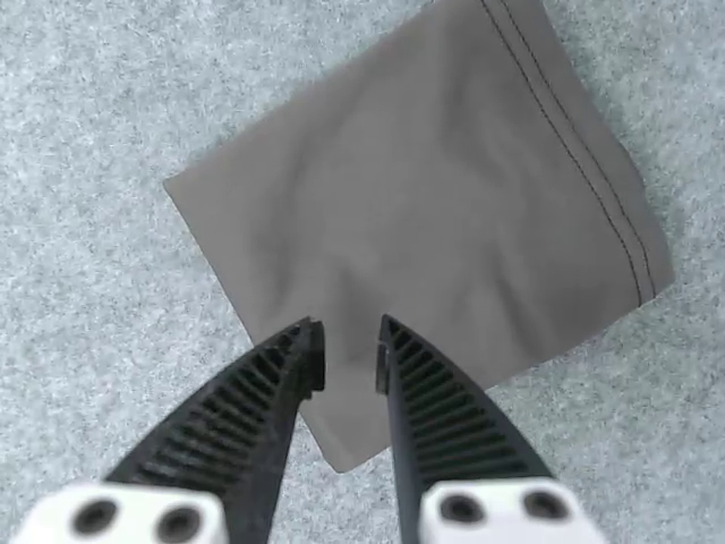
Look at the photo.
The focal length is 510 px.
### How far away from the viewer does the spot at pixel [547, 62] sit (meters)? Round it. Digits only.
0.20

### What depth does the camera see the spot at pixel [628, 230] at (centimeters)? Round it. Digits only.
20

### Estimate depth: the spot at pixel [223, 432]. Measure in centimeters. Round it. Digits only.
9

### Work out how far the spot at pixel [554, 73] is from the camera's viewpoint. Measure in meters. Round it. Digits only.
0.20

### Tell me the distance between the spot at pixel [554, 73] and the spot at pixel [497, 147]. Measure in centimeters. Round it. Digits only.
3

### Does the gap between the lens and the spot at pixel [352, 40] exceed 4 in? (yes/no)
Yes

